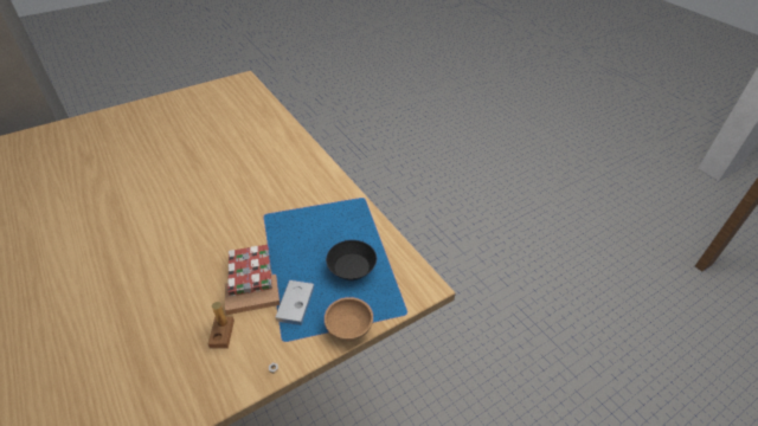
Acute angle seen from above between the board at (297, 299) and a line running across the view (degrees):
80
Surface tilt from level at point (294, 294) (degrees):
6
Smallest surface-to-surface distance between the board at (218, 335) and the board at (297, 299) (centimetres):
8.4
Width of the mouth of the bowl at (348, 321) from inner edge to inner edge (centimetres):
8.8
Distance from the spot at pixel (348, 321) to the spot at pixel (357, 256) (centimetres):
17.3
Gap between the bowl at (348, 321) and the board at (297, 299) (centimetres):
4.7
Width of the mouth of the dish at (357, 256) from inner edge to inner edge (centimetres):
10.8
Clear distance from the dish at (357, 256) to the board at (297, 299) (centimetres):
4.5
